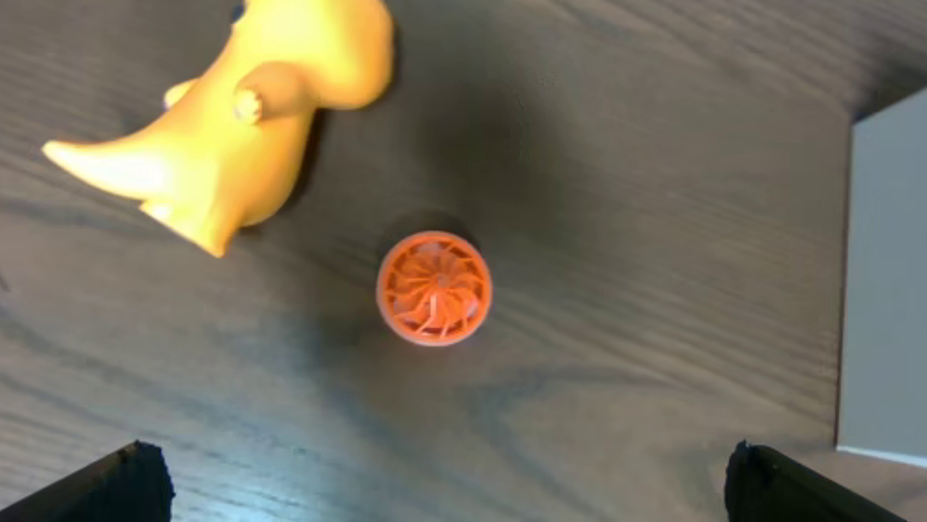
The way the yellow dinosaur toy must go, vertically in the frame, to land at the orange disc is down.
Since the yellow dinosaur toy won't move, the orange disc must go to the left in the image to meet it.
